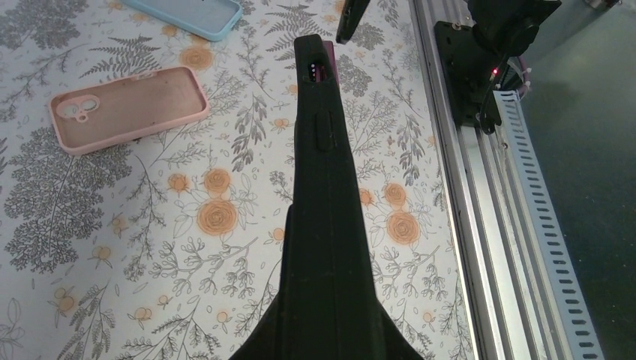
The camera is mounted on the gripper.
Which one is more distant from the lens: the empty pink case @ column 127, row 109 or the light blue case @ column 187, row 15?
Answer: the light blue case
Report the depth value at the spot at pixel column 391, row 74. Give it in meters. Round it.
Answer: 0.47 meters
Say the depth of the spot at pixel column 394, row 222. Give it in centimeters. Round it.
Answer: 37 centimeters
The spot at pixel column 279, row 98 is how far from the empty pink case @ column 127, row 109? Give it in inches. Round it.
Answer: 7 inches
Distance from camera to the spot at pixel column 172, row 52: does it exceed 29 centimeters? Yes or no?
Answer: yes
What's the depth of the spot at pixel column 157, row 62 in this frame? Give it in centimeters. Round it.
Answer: 40 centimeters
